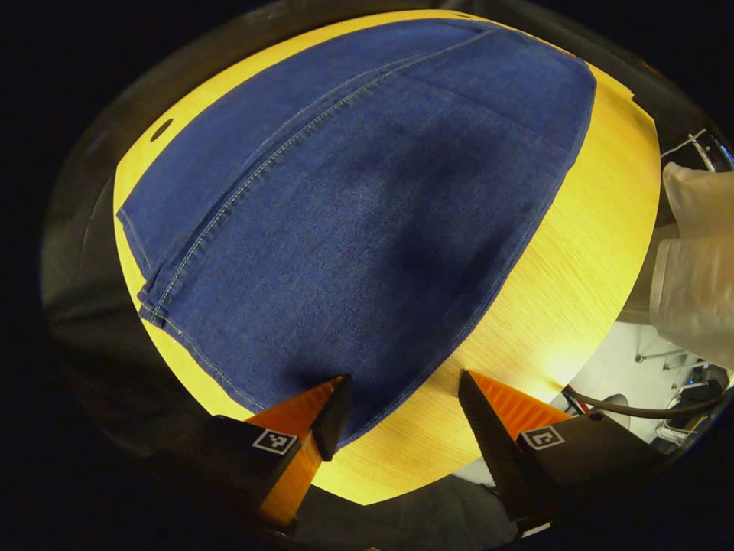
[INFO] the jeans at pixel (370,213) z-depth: 5.4 in.
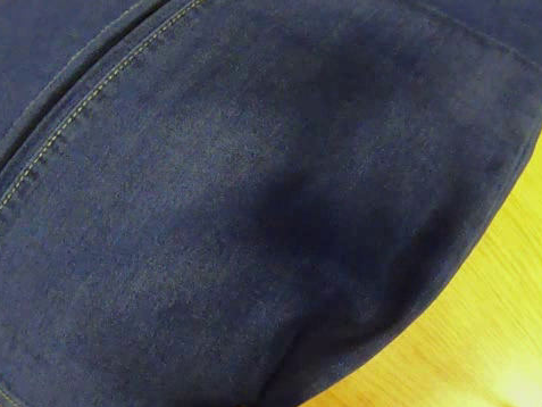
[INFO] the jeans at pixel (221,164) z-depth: 5.3 in.
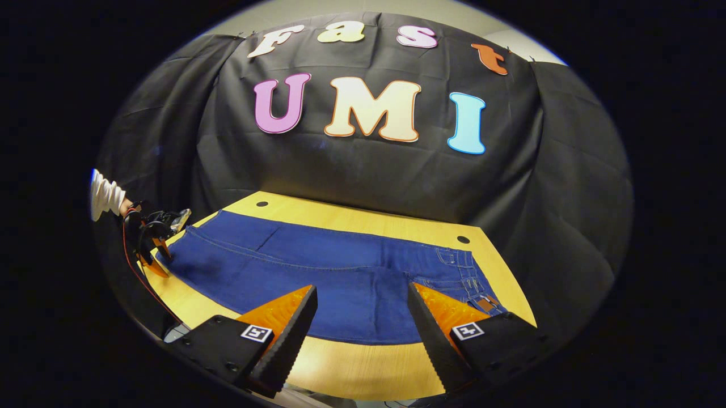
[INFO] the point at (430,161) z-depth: 22.7 in.
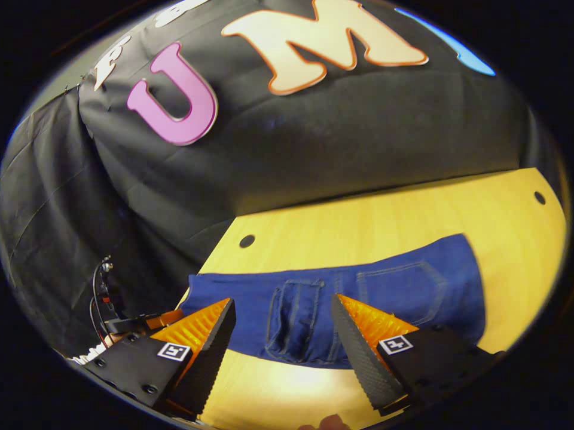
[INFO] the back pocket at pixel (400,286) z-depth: 8.9 in.
